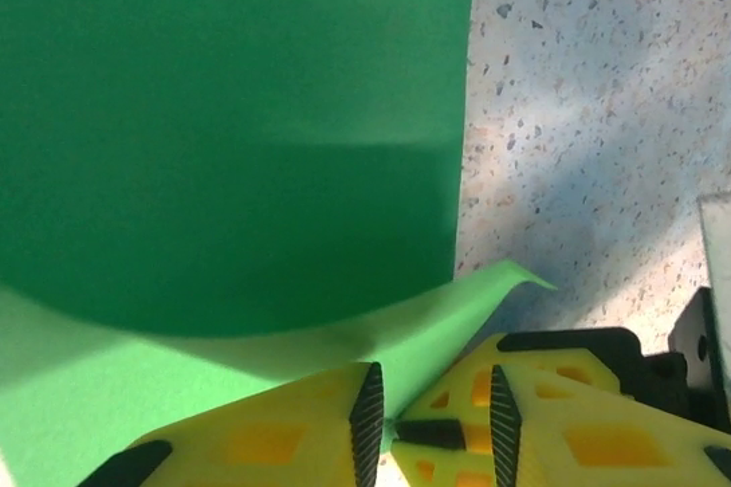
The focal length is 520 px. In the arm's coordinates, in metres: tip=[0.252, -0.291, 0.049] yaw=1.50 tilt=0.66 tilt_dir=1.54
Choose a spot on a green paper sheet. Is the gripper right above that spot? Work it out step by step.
Green paper sheet: pixel (75, 412)
Where the gripper would land: (336, 288)
Gap right in the picture ≈ -0.054 m
Gap up in the picture ≈ -0.005 m
Picture right, in the arm's axes = (cos(yaw), sin(yaw)) = (cos(1.50), sin(1.50)) = (0.071, 0.997)
Picture up, in the arm's axes = (-sin(yaw), cos(yaw)) = (-0.997, 0.071)
Move = gap right × picture right + gap up × picture up = -0.054 × (0.071, 0.997) + (-0.005) × (-0.997, 0.071) = (0.001, -0.054) m
New position = tip + move = (0.252, -0.291) + (0.001, -0.054) = (0.253, -0.345) m
Length of the move = √(0.001² + (-0.054)²) = 0.054 m
Lined up (within 0.02 m)? 0.054 ≥ 0.02, so no
